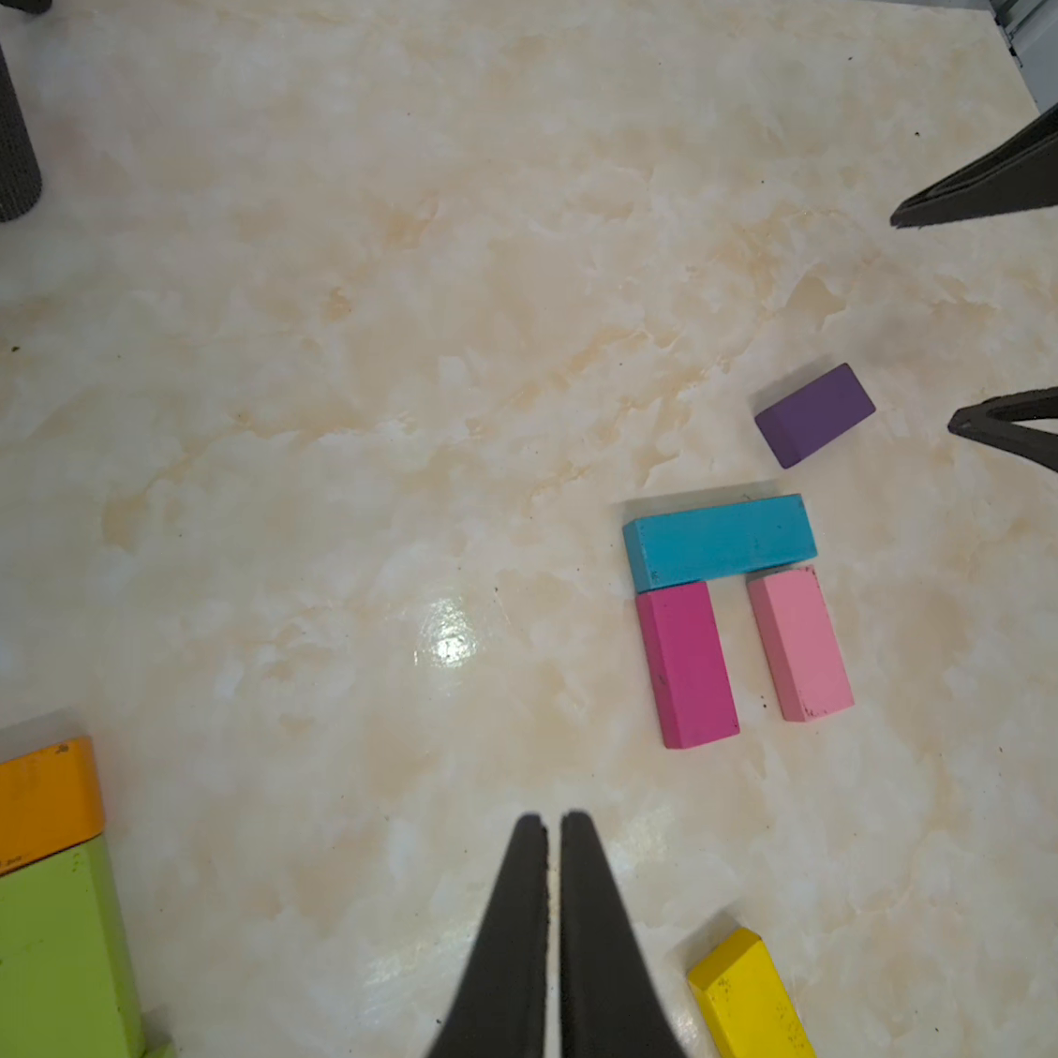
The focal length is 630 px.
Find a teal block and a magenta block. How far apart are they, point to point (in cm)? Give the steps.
Teal block: pixel (737, 539), depth ~ 28.3 cm
Magenta block: pixel (688, 667), depth ~ 26.0 cm
Gap in the image plane ~ 5.5 cm
Depth gap = 28.3 - 26.0 = 2.3 cm
Distance = sqrt(gap in the image plane**2 + depth gap**2) = sqrt(5.5**2 + 2.3**2) = 6.0 cm
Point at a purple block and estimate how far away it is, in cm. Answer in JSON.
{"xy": [831, 402], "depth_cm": 32.2}
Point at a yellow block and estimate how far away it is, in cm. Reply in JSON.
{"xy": [737, 988], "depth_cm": 23.1}
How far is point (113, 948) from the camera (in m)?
0.184
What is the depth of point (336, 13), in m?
0.311
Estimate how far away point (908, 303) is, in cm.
38.3
